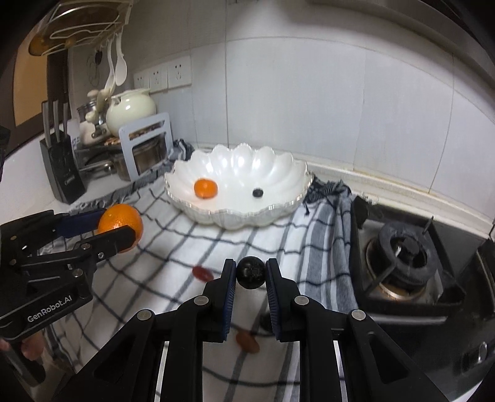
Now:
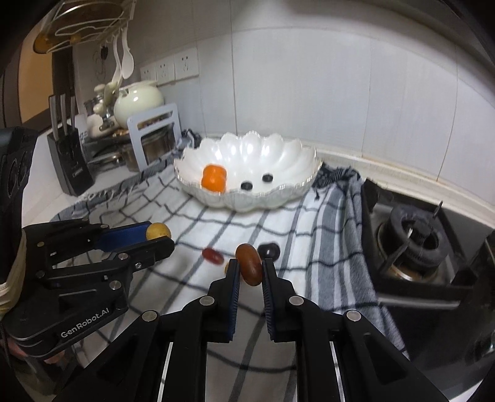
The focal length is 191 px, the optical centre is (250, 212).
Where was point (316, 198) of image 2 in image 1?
[306, 214]
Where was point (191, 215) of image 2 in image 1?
[181, 230]
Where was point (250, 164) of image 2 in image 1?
[241, 177]
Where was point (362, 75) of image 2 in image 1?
[357, 88]
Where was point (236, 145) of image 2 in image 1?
[227, 158]
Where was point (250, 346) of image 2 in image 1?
[239, 362]
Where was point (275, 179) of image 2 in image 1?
[265, 194]
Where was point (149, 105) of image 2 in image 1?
[141, 114]
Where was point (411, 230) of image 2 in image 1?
[399, 249]
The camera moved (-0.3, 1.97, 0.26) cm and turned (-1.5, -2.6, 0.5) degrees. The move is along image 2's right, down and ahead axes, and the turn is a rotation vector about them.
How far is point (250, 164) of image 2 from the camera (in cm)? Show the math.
In image 1: (241, 177)
Lens distortion: small
With the camera's turn undone = (241, 177) rotated by (1.5, 2.6, -0.5) degrees = (249, 172)
Parallax in y = 172 - 164 = 8 px, too small to triangulate
Estimated depth ≈ 44.1 cm
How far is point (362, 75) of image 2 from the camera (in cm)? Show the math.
In image 1: (357, 88)
Lens distortion: too large to triangulate
Estimated depth ≈ 28.2 cm
